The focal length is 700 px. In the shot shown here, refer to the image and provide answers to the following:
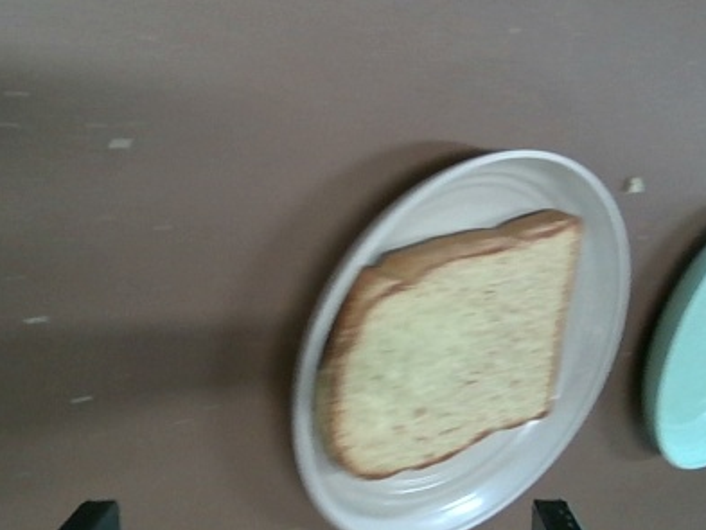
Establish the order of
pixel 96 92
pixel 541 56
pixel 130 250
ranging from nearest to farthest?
pixel 96 92, pixel 130 250, pixel 541 56

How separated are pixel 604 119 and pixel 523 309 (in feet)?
0.359

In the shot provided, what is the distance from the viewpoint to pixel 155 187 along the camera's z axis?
0.786 ft

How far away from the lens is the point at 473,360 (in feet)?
1.097

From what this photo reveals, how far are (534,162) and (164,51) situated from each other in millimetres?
171

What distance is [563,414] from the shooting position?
39.6 centimetres

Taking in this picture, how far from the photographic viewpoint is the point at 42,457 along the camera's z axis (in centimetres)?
25.0

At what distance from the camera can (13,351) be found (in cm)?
23.2

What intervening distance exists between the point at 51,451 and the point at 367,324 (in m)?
0.126

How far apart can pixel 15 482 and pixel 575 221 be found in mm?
262

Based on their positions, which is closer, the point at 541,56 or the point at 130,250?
the point at 130,250

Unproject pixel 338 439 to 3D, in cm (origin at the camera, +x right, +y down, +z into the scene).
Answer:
(-0.6, 7.5, 30.0)

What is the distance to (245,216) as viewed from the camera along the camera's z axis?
0.860 feet

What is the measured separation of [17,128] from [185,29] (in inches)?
2.41

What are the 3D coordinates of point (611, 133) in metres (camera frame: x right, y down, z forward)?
(0.137, -0.069, 0.362)

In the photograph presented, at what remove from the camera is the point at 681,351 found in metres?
0.466

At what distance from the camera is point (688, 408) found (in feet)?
1.637

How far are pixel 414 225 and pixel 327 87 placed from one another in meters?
0.071

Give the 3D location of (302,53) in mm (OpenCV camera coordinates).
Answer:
(-18, -77, 252)

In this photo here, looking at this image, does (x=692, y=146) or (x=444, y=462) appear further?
(x=692, y=146)

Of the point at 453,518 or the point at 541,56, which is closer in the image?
the point at 541,56

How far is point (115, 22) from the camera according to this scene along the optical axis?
215 mm

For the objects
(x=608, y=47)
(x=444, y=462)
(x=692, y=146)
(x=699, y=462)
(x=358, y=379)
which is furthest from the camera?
(x=699, y=462)
